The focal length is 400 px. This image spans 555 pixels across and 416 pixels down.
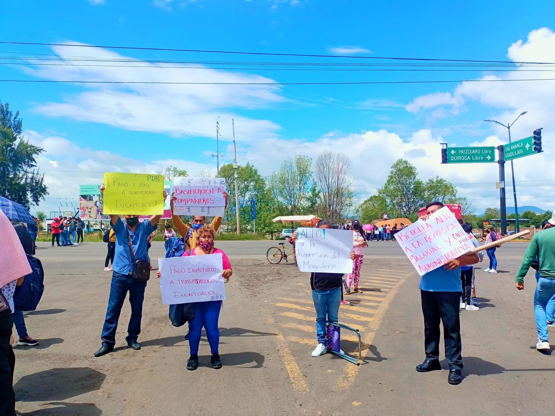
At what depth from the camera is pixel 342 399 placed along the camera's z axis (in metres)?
4.10

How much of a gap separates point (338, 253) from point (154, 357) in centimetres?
283

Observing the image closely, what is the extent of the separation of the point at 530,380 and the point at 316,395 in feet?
8.09

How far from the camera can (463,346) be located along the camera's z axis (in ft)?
19.2

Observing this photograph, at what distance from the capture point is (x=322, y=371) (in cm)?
489

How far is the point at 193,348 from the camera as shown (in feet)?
16.4

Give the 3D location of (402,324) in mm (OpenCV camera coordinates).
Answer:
(2188, 2036, 7059)

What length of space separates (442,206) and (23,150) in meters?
62.2

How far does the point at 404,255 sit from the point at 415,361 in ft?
52.2

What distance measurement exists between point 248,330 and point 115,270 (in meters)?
2.42

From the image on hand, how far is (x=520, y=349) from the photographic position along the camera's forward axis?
571cm

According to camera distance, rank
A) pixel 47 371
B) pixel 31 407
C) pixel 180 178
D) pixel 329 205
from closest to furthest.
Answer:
pixel 31 407
pixel 47 371
pixel 180 178
pixel 329 205

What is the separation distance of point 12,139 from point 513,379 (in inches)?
2492

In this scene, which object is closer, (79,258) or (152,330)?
(152,330)

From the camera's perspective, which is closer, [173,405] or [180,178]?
[173,405]

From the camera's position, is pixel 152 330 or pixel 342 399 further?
pixel 152 330

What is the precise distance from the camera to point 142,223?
594cm

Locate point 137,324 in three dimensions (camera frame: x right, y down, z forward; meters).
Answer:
(-2.06, 1.72, 5.95)

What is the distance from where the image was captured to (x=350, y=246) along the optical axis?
220 inches

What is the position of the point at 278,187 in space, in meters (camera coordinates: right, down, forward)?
(0.08, -3.26, 63.81)

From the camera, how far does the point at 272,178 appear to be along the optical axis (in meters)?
64.6

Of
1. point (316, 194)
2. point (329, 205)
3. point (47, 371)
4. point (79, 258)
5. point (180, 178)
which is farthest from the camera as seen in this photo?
point (316, 194)

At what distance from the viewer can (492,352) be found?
5566 millimetres
